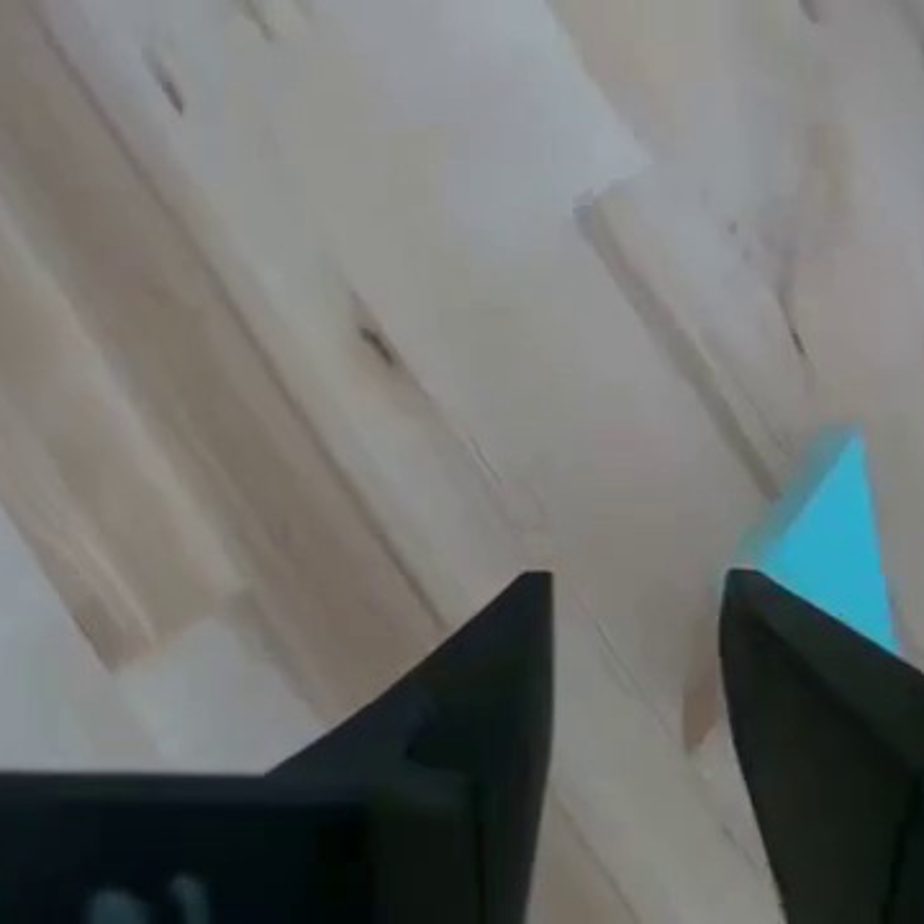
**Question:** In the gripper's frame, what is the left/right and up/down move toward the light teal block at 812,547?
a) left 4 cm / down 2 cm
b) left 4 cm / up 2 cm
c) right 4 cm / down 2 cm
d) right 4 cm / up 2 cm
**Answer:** c

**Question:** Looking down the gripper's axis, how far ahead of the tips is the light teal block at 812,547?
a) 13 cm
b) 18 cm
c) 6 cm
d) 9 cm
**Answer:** c

